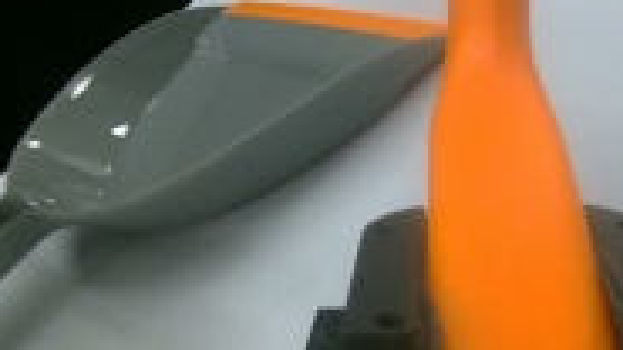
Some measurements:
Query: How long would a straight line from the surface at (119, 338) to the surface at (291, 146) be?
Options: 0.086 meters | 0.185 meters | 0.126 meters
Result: 0.086 meters
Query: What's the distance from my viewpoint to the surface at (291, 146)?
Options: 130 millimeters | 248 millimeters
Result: 248 millimeters
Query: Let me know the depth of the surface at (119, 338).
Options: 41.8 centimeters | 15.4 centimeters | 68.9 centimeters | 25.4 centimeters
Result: 25.4 centimeters
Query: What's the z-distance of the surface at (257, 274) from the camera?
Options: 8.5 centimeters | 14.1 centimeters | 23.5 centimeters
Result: 23.5 centimeters
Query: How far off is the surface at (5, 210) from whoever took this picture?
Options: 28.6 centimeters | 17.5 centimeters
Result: 28.6 centimeters
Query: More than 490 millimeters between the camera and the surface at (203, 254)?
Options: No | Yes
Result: No
